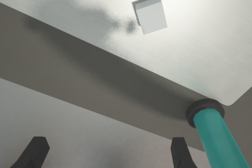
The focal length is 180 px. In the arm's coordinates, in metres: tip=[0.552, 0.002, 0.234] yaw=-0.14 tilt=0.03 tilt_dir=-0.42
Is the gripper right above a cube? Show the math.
Cube: pixel (151, 15)
Going straight down, the gripper lands at: (121, 38)
Gap right in the picture: about 0.047 m
Gap up in the picture: about 0.050 m
Picture right, in the arm's axes = (cos(yaw), sin(yaw)) = (cos(-0.14), sin(-0.14)) = (0.990, -0.140)
Picture up, in the arm's axes = (-sin(yaw), cos(yaw)) = (0.140, 0.990)
Move = gap right * picture right + gap up * picture up = 0.047 * (0.990, -0.140) + 0.050 * (0.140, 0.990) = (0.054, 0.043) m
New position = tip + move = (0.552, 0.002) + (0.054, 0.043) = (0.606, 0.045) m
Distance to move = sqrt(0.054^2 + 0.043^2) = 0.069 m
Lined up (within 0.02 m)? 0.069 >= 0.02, so no
